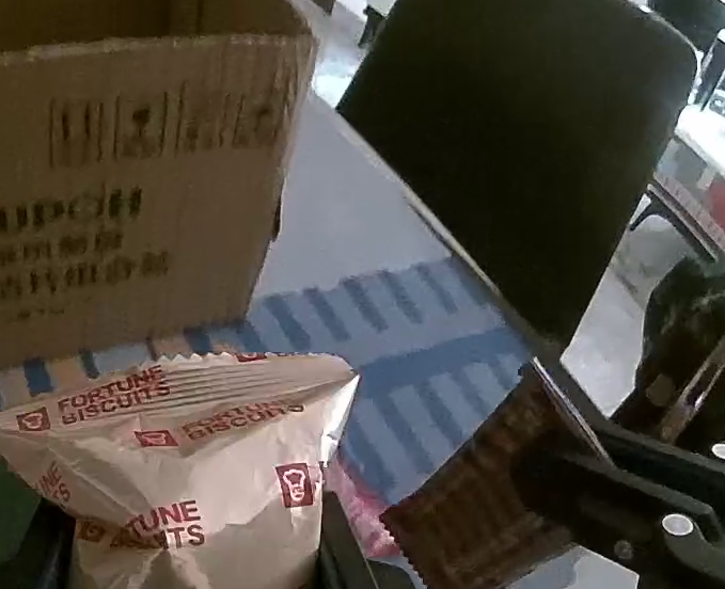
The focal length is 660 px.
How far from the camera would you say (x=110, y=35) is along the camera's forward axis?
30.8 centimetres

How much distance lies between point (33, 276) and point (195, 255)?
66mm

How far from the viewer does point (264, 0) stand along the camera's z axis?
0.794 ft

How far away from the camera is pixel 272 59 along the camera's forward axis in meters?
0.206

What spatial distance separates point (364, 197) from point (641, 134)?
37.6cm

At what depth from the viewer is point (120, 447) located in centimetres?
9.3

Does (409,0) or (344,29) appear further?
(344,29)

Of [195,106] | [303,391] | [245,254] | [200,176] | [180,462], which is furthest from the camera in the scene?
[245,254]

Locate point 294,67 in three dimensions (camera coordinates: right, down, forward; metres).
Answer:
(-0.020, -0.077, 0.213)

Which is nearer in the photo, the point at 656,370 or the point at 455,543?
the point at 455,543

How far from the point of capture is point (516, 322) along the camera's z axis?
37.4 cm

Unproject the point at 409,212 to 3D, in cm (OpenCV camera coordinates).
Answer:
(3.1, -5.2, 42.0)

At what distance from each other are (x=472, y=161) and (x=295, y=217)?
16.41 inches

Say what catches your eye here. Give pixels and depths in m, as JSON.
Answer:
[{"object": "brown striped cookie packet", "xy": [479, 526], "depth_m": 0.171}]

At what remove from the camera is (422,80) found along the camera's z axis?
2.533 feet

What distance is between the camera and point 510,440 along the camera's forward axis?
162 millimetres

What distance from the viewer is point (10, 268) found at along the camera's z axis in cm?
21.3

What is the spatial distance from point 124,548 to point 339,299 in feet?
0.867
